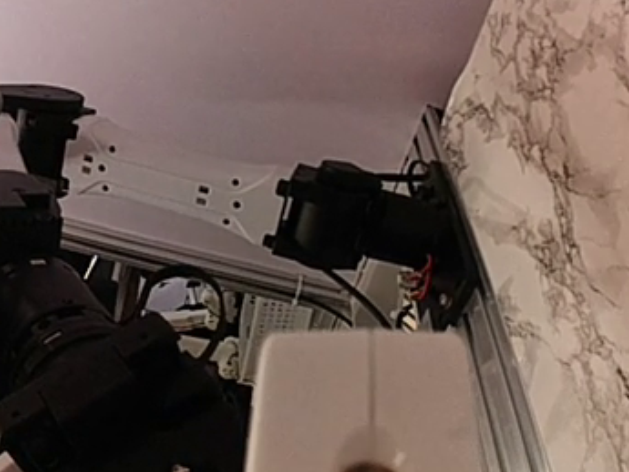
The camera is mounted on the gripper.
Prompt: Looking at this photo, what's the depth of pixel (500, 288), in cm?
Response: 42.2 centimeters

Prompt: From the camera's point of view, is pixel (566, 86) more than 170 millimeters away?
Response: Yes

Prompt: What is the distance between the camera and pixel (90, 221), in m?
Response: 0.805 meters

